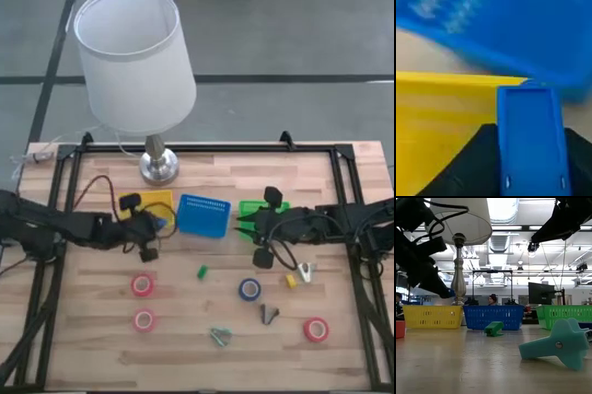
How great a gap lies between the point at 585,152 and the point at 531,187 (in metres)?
0.016

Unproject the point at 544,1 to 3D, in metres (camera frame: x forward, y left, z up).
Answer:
(0.226, -0.031, 0.059)

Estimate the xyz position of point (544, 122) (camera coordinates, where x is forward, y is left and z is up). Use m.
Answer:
(0.092, -0.012, -0.006)

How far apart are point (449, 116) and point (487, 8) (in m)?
0.088

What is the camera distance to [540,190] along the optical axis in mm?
81

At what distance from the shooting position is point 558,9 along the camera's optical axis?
22.1cm

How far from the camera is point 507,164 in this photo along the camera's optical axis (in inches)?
3.36

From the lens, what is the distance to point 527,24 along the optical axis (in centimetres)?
22.3

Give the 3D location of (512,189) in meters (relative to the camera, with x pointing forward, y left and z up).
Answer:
(0.081, -0.004, -0.020)

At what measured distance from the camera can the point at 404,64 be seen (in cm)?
25.0

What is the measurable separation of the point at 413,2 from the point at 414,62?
0.055 meters

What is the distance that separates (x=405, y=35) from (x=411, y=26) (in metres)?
0.086

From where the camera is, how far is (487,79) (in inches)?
6.03

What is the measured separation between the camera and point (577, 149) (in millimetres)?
90

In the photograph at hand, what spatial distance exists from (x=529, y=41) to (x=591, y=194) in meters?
0.155

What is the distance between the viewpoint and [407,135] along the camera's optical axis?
0.211 meters

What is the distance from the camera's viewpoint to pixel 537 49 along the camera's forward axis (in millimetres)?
214
